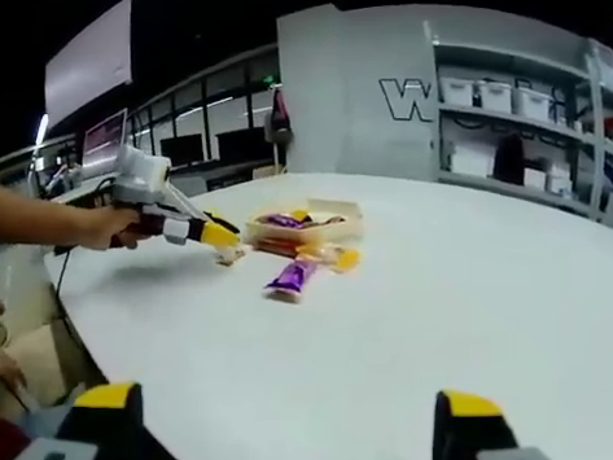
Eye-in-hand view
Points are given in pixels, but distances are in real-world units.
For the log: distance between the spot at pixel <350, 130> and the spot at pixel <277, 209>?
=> 2.34 metres
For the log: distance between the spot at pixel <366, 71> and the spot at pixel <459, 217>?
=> 2.42 metres
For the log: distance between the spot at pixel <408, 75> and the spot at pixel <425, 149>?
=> 0.77 metres
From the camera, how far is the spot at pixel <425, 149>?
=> 2.44 metres
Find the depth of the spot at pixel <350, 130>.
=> 2.64 metres
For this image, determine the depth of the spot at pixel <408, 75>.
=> 2.25 metres
